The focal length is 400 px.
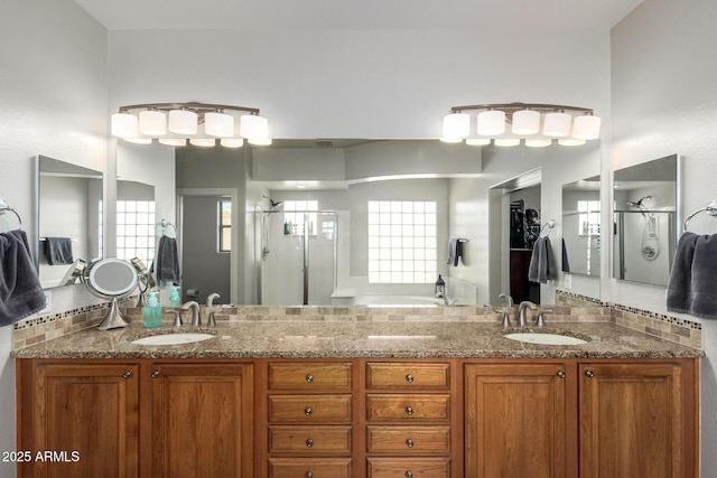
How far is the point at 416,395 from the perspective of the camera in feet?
6.04

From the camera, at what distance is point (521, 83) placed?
2.38 m

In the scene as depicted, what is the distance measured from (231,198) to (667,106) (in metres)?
2.36

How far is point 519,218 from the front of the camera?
8.02 ft

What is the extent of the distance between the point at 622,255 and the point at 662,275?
26 cm

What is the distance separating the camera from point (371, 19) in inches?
88.8

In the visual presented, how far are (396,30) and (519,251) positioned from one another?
1.51 meters

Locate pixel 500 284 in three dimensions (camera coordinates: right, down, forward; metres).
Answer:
(0.86, 0.28, 2.43)

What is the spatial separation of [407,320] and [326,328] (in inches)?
19.5

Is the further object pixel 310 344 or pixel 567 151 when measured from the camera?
pixel 567 151

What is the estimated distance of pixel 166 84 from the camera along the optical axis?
2377 millimetres

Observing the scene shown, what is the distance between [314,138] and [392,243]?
31.1 inches

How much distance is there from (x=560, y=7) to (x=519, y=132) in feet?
2.18

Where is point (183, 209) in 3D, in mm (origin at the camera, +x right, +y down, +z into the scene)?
(-1065, -177, 2432)

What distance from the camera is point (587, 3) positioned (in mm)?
2105

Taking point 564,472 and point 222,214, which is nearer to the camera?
point 564,472

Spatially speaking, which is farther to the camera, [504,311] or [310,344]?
[504,311]

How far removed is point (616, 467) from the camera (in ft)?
5.99

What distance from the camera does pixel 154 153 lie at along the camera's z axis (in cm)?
242

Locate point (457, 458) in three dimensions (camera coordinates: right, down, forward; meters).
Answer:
(0.45, 1.00, 1.83)

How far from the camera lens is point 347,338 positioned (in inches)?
80.4
